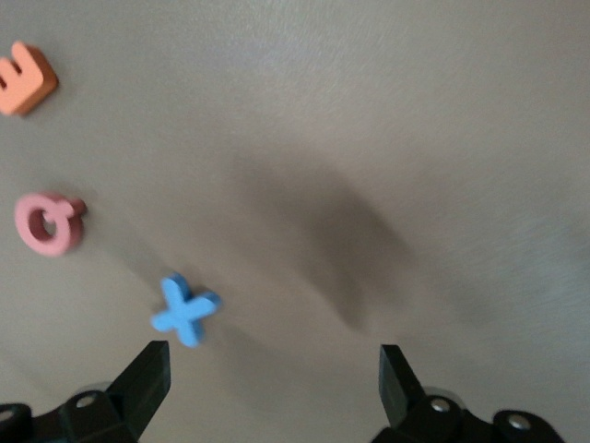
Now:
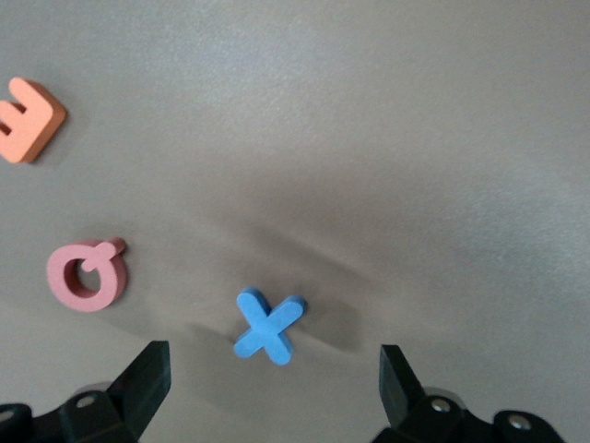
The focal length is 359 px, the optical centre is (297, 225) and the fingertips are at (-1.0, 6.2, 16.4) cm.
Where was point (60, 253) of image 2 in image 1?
[28, 200]
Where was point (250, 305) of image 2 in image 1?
[172, 290]
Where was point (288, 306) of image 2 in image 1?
[204, 302]
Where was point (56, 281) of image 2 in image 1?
[21, 222]
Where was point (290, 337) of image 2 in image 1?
[201, 326]
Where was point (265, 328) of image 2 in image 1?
[180, 313]
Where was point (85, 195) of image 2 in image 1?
[60, 156]
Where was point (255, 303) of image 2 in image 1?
[177, 289]
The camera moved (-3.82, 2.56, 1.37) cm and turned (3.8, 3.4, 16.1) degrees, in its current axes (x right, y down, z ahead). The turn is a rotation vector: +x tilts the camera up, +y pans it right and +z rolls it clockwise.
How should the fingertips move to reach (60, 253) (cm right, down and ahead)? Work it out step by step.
In image 1: (28, 200)
Lens distortion: small
Corrected for the turn = (28, 200) rotated by (-3.8, -3.4, -16.1) degrees = (-1, 306)
Parallax in x = -1 − 60 = -61 px
Pixels from centre = -1 − 297 = -298 px
Depth = (focal length × move right − pixels from centre × move ahead) / parallax = (359 × (-3.82) − (-298) × 1.37) / (-61) = (-1371.38 − (-408.26)) / (-61) = -963.12 / (-61) = 15.8 cm
Right of the camera ≈ -10.6 cm
Down from the camera ≈ 1.2 cm
Offset = (right, down, depth) − fingertips = (-10.6, 1.2, 15.8) − (-1.0, 6.2, 16.4) = (-9.6, -5.0, -0.6) cm
If I closed now, would that point be between the fingertips? no
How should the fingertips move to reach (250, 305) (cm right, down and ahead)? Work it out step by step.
In image 1: (172, 290)
Lens distortion: small
Corrected for the turn = (172, 290) rotated by (-3.8, -3.4, -16.1) degrees = (173, 353)
Parallax in x = 173 − 250 = -77 px
Pixels from centre = 173 − 297 = -124 px
Depth = (focal length × move right − pixels from centre × move ahead) / parallax = (359 × (-3.82) − (-124) × 1.37) / (-77) = (-1371.38 − (-169.88)) / (-77) = -1201.5 / (-77) = 15.6 cm
Right of the camera = (x − centre x) × depth / focal length = (250 − 297) × 15.6 / 359 = -2.0 cm
Down from the camera = (y − centre y) × depth / focal length = (305 − 225) × 15.6 / 359 = 3.5 cm
Offset = (right, down, depth) − fingertips = (-2.0, 3.5, 15.6) − (-1.0, 6.2, 16.4) = (-1.0, -2.7, -0.8) cm
If I closed now, would that point be between the fingertips? no
